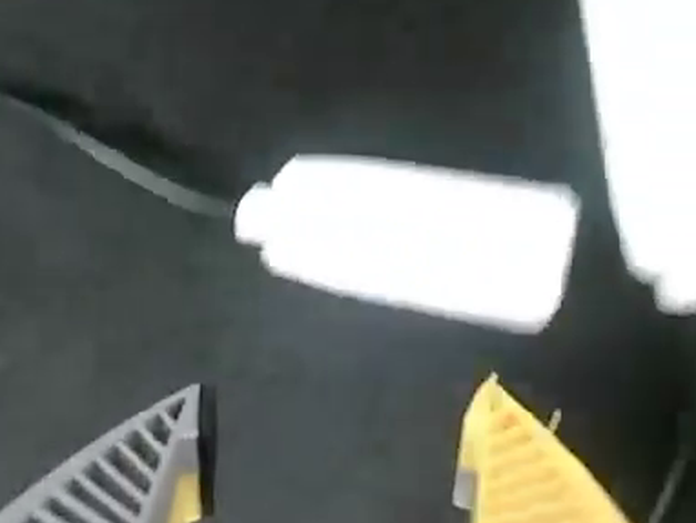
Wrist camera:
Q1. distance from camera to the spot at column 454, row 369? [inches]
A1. The distance from the camera to the spot at column 454, row 369 is 6.9 inches.

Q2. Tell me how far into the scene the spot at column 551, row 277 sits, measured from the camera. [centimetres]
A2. In camera coordinates, the spot at column 551, row 277 has a depth of 15.2 centimetres.

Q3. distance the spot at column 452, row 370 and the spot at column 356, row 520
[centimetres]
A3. Between the spot at column 452, row 370 and the spot at column 356, row 520, the distance is 4.0 centimetres.

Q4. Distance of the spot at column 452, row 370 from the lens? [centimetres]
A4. The camera sees the spot at column 452, row 370 at a depth of 17.5 centimetres.

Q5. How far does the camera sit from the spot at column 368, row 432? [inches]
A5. From where the picture was taken, the spot at column 368, row 432 is about 7.1 inches away.

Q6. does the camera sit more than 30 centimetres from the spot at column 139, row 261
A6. no

